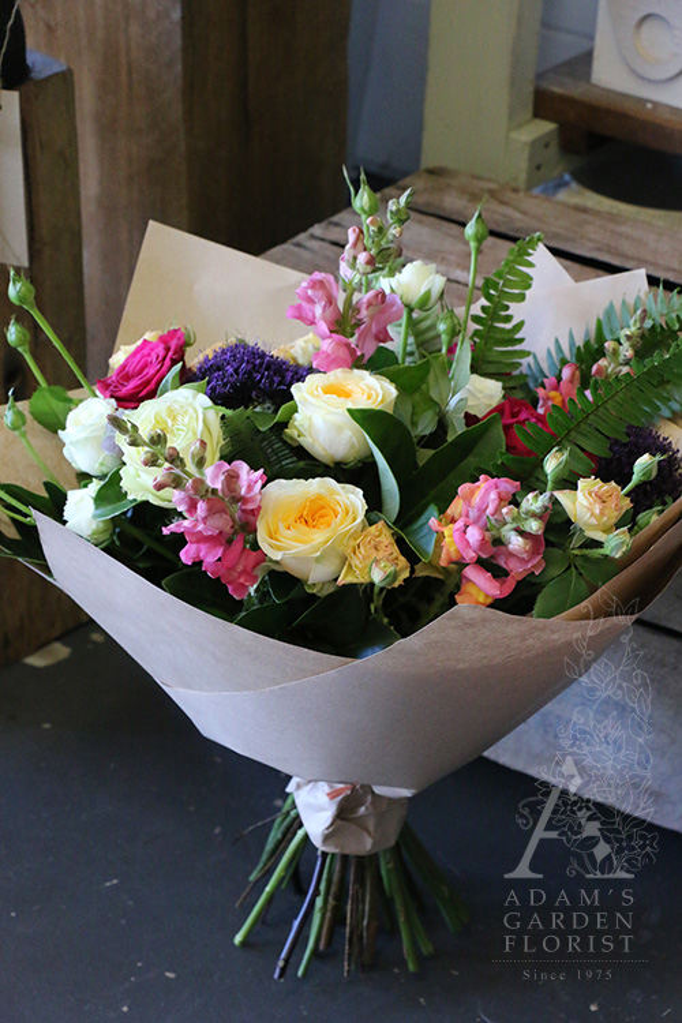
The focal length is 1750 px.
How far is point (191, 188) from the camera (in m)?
1.80
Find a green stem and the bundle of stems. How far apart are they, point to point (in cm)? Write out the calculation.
Green stem: at (318, 915), depth ~ 143.2 cm
Bundle of stems: at (352, 896), depth ~ 140.4 cm
Difference across the image ~ 3.5 cm
Depth difference = 143.2 - 140.4 = 2.8 cm
Straight-line distance = sqrt(difference across the image**2 + depth difference**2) = sqrt(3.5**2 + 2.8**2) = 4.5 cm
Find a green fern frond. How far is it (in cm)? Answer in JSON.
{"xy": [499, 317], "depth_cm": 122.1}
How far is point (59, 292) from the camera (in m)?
1.66
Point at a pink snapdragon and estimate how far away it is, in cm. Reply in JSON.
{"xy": [221, 524], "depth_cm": 104.0}
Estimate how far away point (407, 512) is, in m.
1.14
